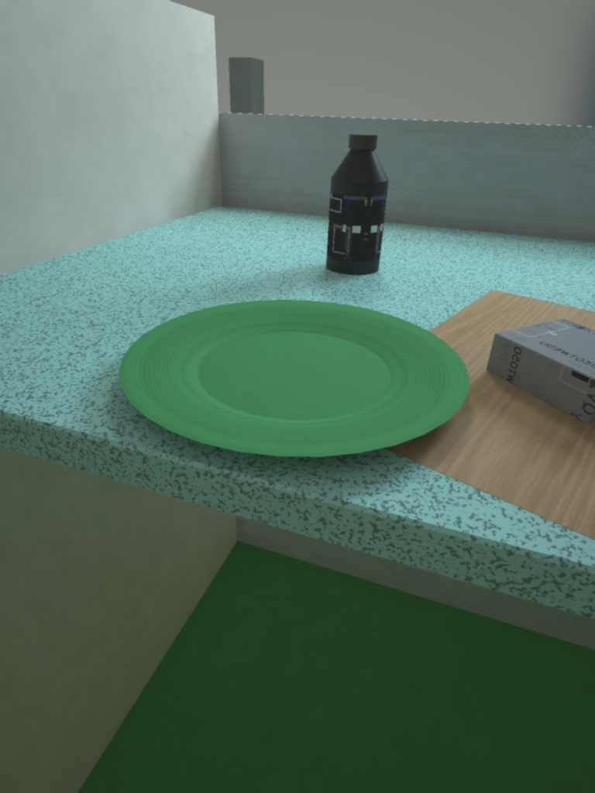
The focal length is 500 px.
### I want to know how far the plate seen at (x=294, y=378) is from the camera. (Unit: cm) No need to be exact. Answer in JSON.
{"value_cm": 34}

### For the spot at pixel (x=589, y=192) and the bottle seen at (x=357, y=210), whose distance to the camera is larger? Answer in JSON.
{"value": "spot at pixel (x=589, y=192)"}

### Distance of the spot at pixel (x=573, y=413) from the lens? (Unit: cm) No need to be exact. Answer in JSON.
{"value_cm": 31}

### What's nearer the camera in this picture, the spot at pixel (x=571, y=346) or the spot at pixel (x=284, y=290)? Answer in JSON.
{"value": "spot at pixel (x=571, y=346)"}

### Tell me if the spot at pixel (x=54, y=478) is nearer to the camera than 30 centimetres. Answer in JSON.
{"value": false}

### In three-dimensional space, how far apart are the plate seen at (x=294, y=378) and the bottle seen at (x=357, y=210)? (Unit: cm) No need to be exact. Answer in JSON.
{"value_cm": 28}

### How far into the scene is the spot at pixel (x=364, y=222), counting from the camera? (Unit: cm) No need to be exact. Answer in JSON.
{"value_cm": 54}

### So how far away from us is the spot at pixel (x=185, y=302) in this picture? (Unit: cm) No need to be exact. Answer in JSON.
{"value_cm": 47}

